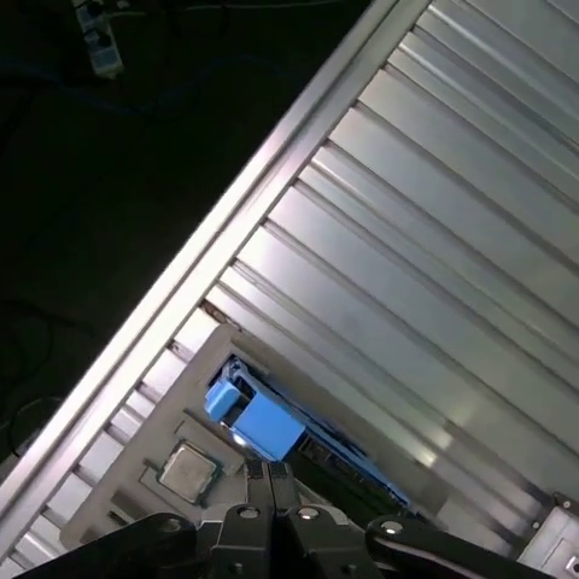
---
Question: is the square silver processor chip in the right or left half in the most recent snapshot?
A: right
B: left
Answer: B

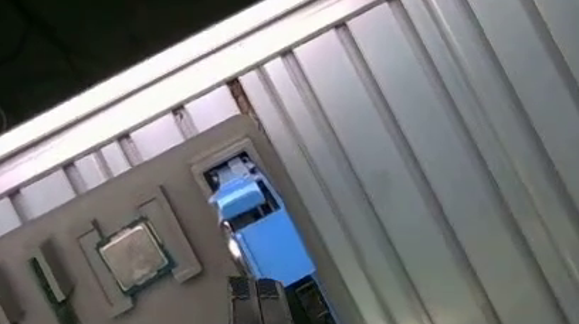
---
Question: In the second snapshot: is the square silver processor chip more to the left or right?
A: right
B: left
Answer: B

